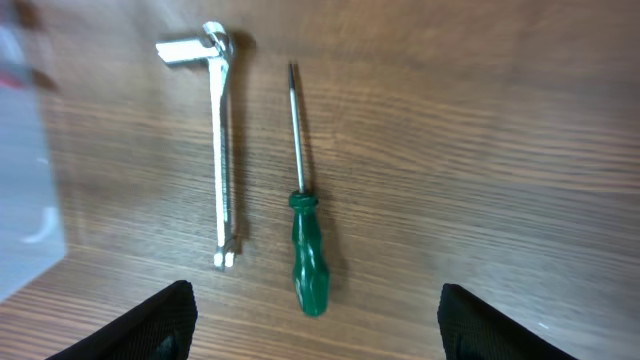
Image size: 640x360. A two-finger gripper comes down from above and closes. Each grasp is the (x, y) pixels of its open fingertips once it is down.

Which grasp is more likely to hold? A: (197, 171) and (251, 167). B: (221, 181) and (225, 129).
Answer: A

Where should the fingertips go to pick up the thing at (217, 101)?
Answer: [[198, 160], [248, 152]]

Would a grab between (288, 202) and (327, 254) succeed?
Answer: No

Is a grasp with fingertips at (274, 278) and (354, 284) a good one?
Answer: Yes

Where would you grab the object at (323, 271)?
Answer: [[276, 241], [347, 245]]

